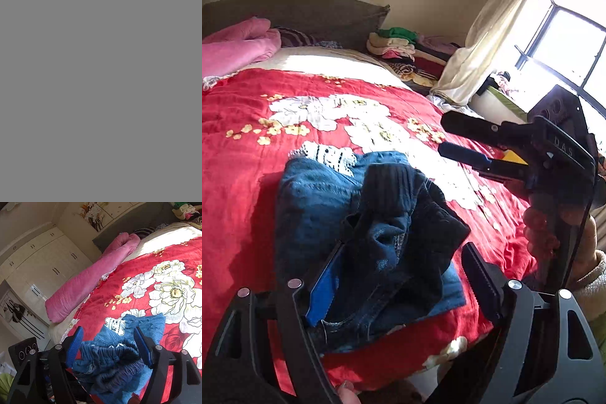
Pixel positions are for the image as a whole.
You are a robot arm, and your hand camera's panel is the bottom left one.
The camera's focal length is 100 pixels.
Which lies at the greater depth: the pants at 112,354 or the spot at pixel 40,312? The spot at pixel 40,312
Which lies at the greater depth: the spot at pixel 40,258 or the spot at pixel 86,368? The spot at pixel 40,258
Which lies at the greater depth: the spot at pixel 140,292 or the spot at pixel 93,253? The spot at pixel 93,253
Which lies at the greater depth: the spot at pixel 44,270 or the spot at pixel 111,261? The spot at pixel 44,270
